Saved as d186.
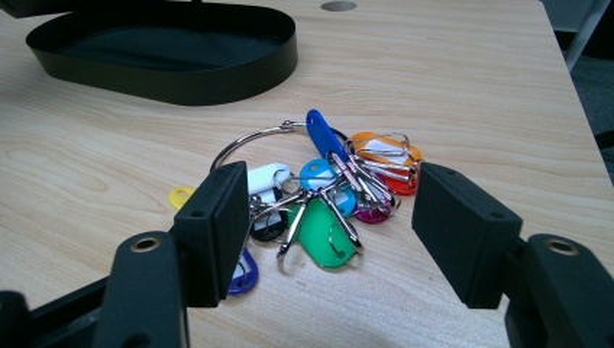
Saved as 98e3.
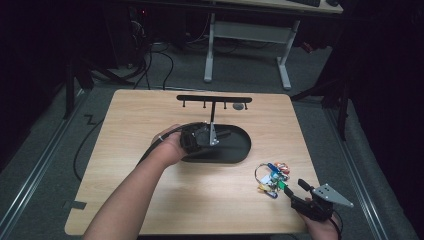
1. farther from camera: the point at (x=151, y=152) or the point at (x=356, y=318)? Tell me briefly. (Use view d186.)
The point at (x=151, y=152) is further away.
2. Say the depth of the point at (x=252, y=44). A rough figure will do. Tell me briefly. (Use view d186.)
I'd say 0.34 meters.
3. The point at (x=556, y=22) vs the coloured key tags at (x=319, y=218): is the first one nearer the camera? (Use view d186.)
no
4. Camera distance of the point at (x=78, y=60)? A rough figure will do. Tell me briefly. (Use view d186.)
The point at (x=78, y=60) sits about 0.28 meters away.
